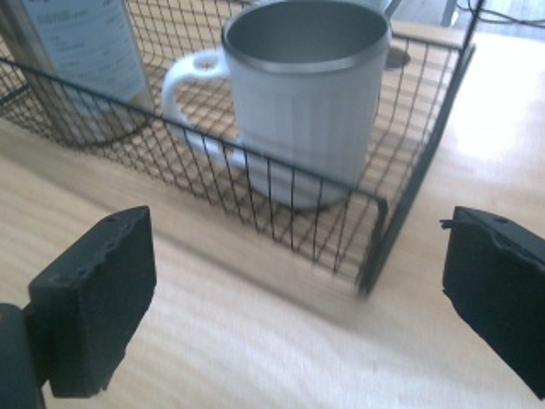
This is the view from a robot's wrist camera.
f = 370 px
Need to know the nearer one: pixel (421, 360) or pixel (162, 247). pixel (421, 360)
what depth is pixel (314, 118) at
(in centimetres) 18.3
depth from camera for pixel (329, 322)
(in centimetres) 19.6
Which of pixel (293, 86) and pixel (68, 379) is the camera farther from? pixel (293, 86)
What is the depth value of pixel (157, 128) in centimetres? 30.7
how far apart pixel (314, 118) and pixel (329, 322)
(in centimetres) 10.6
